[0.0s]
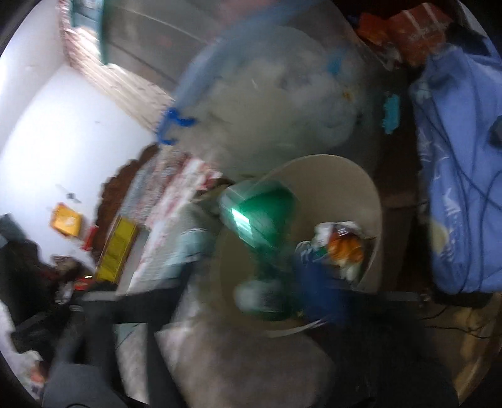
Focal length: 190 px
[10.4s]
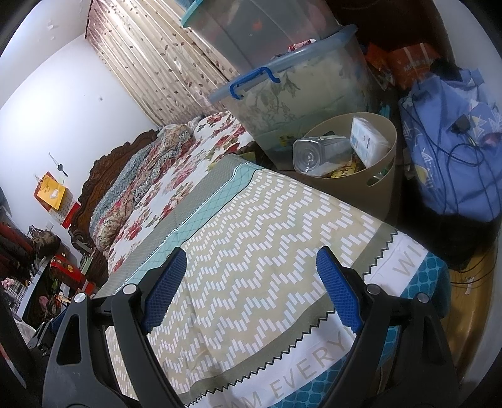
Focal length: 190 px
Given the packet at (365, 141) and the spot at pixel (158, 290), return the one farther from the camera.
The packet at (365, 141).
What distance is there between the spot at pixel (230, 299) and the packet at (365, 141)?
0.33 m.
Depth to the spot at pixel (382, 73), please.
0.65 m.
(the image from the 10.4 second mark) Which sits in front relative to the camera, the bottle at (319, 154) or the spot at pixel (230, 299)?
The spot at pixel (230, 299).
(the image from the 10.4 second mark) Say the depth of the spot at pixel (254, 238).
0.28 m.
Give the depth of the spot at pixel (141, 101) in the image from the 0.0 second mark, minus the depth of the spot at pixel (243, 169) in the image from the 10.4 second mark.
1.14 m.
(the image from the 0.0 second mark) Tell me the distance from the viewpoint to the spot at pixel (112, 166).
1.98 m.
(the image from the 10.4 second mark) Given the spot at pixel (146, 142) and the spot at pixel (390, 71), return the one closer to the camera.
The spot at pixel (390, 71).
